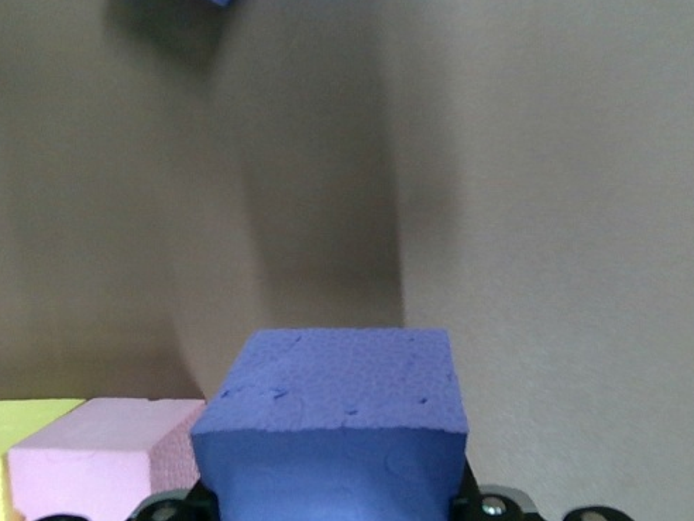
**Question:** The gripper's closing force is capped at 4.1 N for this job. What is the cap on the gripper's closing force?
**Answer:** The closing force is capped at 4.1 N.

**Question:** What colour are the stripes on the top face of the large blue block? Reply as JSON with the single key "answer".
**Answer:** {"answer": "The top face has no stripes; it is plain blue with a few small nicks."}

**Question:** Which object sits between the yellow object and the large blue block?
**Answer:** The pink block is between them.

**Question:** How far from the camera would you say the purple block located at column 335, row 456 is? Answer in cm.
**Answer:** 11.7

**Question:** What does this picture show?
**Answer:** A blue block sits at the front near dark gripper parts, with a pink block and a yellow object to its left and a plain greyish-beige, shadowed background behind.

